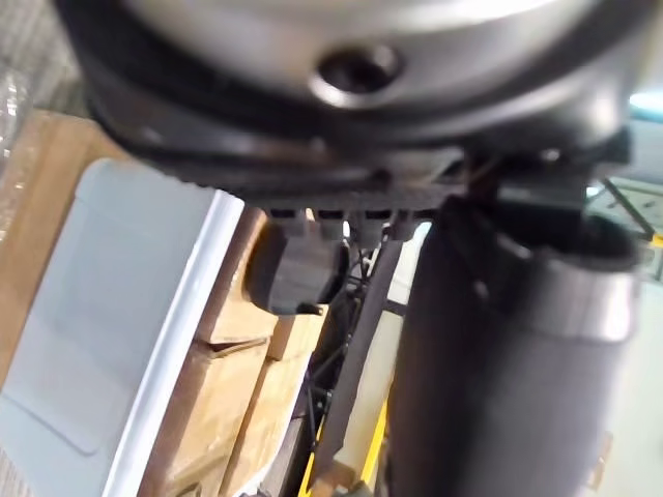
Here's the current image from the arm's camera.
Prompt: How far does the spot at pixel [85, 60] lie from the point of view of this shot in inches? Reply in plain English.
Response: Approximately 1.7 inches.

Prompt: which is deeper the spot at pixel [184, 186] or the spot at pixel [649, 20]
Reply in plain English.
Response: It's the spot at pixel [184, 186].

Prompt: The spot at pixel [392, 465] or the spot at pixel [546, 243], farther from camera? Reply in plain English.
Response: The spot at pixel [392, 465] is deeper.

